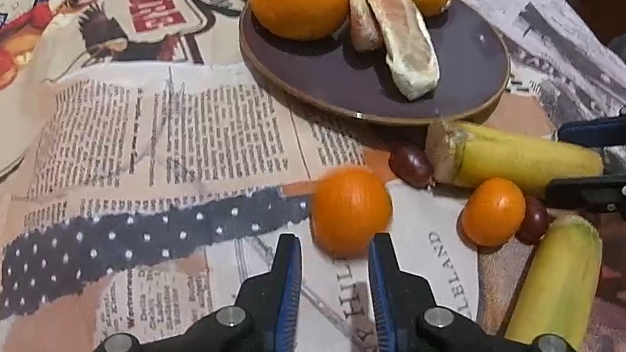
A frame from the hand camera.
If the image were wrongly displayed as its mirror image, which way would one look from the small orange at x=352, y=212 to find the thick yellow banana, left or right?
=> left
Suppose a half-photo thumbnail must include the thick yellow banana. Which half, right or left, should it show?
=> right
